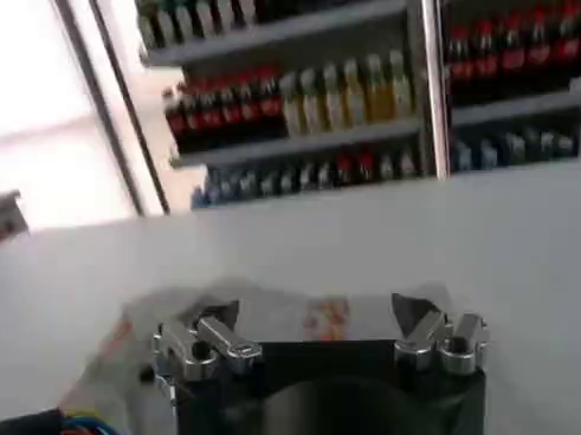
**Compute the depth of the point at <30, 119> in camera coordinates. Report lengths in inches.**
89.3 in

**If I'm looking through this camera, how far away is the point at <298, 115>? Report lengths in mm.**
1285 mm

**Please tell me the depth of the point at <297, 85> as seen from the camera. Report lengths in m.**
1.271 m

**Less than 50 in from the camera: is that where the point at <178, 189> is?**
No

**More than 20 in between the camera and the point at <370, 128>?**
Yes

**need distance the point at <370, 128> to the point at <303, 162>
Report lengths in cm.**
27.0 cm

